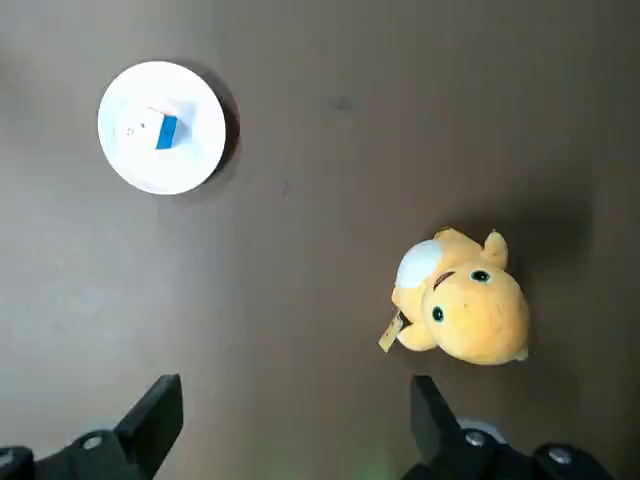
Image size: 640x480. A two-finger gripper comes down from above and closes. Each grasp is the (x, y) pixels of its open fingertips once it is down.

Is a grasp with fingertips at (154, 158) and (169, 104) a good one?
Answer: Yes

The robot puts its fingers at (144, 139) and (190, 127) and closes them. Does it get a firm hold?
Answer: No

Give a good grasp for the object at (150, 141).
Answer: [[152, 155], [160, 103]]

